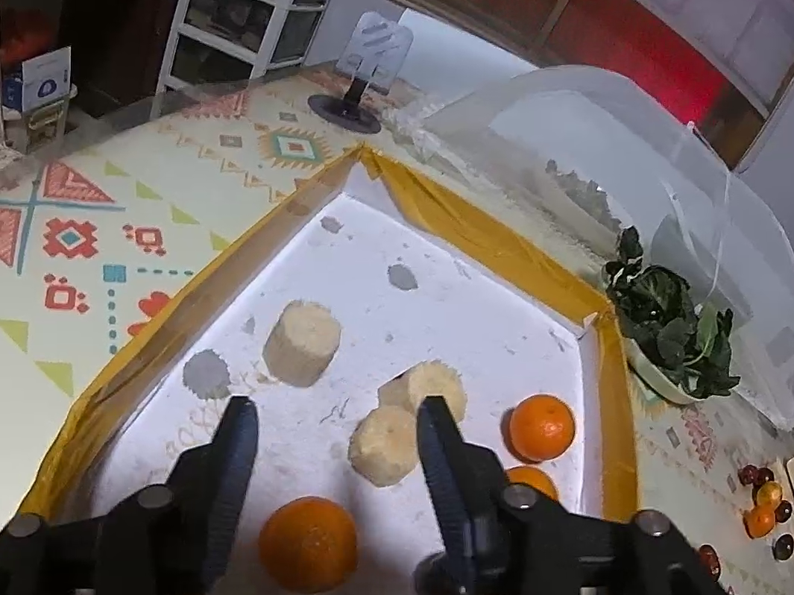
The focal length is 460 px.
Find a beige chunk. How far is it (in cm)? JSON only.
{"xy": [303, 341], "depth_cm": 18.4}
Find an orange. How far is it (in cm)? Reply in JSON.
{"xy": [307, 539], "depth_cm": 13.0}
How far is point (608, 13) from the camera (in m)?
1.08
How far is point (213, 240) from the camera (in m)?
0.25
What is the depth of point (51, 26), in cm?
104.0
